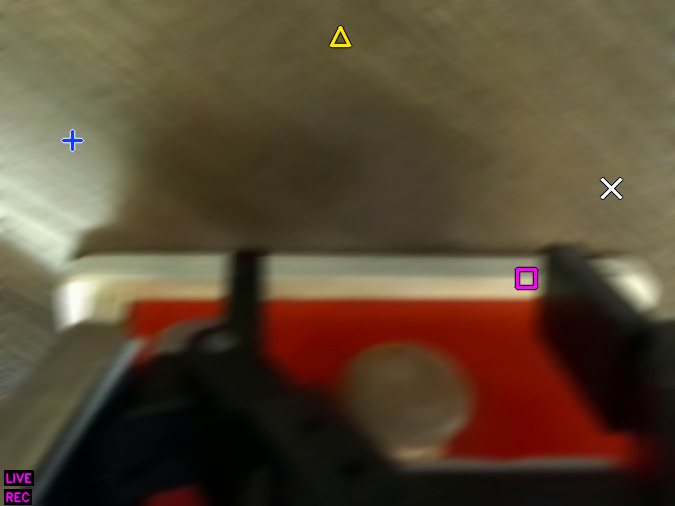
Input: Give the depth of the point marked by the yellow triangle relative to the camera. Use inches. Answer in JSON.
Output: {"answer_in": 6.5}
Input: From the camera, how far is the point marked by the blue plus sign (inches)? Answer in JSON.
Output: {"answer_in": 6.9}
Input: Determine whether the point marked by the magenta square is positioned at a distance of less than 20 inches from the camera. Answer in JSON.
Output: {"answer": true}
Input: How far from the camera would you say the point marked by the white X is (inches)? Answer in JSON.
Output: {"answer_in": 7.7}
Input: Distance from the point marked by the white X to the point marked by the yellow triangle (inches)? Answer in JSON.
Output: {"answer_in": 3.1}
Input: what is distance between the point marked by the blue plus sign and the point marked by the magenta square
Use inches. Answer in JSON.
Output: {"answer_in": 4.5}
